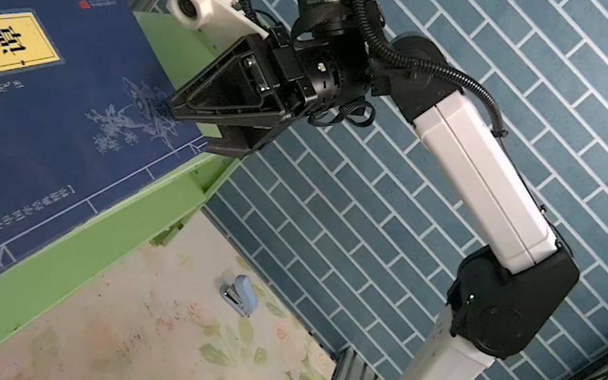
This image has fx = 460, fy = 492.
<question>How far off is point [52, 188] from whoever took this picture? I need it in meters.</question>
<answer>About 0.262m.</answer>
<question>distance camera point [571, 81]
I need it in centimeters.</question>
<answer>It's roughly 68.0cm from the lens.</answer>
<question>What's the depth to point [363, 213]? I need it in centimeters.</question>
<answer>That's 85.7cm.</answer>
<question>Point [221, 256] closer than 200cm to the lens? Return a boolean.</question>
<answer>true</answer>
